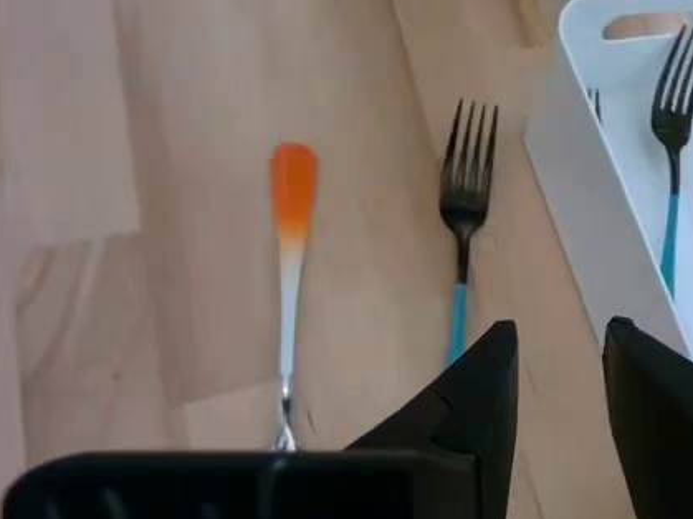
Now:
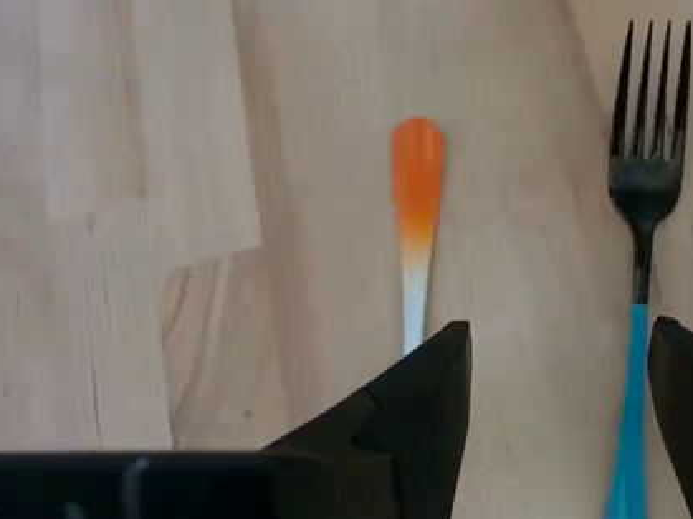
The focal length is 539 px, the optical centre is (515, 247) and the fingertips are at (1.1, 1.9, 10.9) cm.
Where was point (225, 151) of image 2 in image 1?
[102, 148]
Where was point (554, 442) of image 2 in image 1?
[399, 384]
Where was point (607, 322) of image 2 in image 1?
[438, 298]
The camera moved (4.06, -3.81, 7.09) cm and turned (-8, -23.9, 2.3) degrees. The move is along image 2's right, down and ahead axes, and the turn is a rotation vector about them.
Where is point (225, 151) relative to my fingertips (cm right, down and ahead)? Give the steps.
In image 1: (102, 148)
Lens distortion: small
Corrected for the turn = (102, 148) rotated by (8, 23.9, -2.3) degrees = (374, 104)
Parallax in x = 374 − 225 = 149 px
Pixels from centre = 374 − 515 = -141 px
Depth = (focal length × move right − pixels from centre × move ahead) ÷ parallax = (539 × 4.06 − (-141) × 7.09) ÷ 149 = (2188.34 − (-999.69)) ÷ 149 = 3188.03 ÷ 149 = 21.4 cm
Right of the camera = (x − centre x) × depth ÷ focal length = (225 − 515) × 21.4 ÷ 539 = -11.5 cm
Down from the camera = (y − centre y) × depth ÷ focal length = (151 − 247) × 21.4 ÷ 539 = -3.8 cm
Offset = (right, down, depth) − fingertips = (-11.5, -3.8, 21.4) − (1.1, 1.9, 10.9) = (-12.6, -5.7, 10.5) cm
Between the fingers? no
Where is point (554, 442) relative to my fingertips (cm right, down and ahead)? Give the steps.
In image 1: (399, 384)
Lens distortion: small
Corrected for the turn = (399, 384) rotated by (8, 23.9, -2.3) degrees = (632, 305)
Parallax in y = 305 − 442 = -137 px
Pixels from centre = 305 − 247 = 58 px
Depth = (focal length × move down − pixels from centre × move ahead) ÷ parallax = (539 × (-3.81) − 58 × 7.09) ÷ (-137) = (-2053.59 − 411.22) ÷ (-137) = -2464.81 ÷ (-137) = 18.0 cm
Right of the camera = (x − centre x) × depth ÷ focal length = (554 − 515) × 18.0 ÷ 539 = 1.3 cm
Down from the camera = (y − centre y) × depth ÷ focal length = (442 − 247) × 18.0 ÷ 539 = 6.5 cm
Offset = (right, down, depth) − fingertips = (1.3, 6.5, 18.0) − (1.1, 1.9, 10.9) = (0.2, 4.6, 7.1) cm
Between the fingers? no
